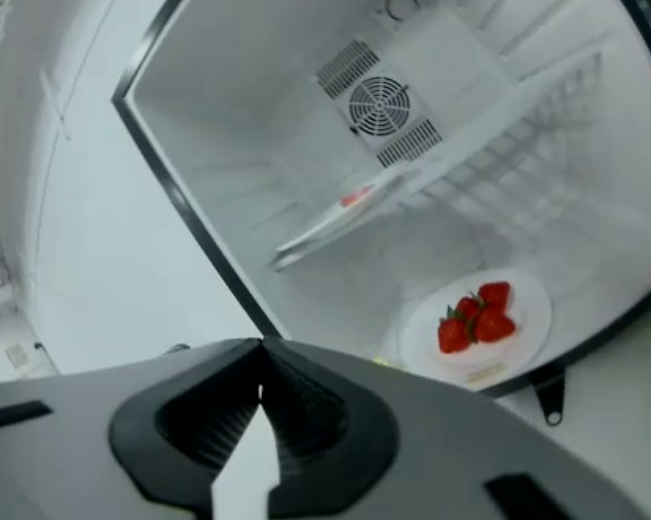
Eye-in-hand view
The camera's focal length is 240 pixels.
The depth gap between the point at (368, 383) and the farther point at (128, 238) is 71 cm.
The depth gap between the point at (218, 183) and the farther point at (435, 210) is 12 cm.
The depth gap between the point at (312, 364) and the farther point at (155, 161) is 9 cm.
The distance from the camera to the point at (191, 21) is 12 cm.
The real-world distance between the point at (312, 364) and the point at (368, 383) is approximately 2 cm.
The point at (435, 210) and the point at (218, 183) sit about 30 cm from each other.
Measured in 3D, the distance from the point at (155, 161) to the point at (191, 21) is 14 cm.
